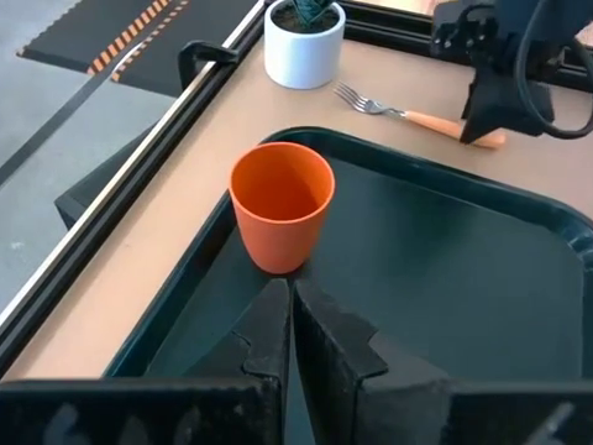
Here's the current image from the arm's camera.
The alignment correction needed for the fork at <412, 115> in the tool frame is 18 centimetres to the right and 2 centimetres up.
In the pointing direction, the distance still to close between the jaws and the cup at <282, 204> is 25 centimetres.
The fingertips would draw even with the fork at <412, 115> after a forward move of 40 centimetres.
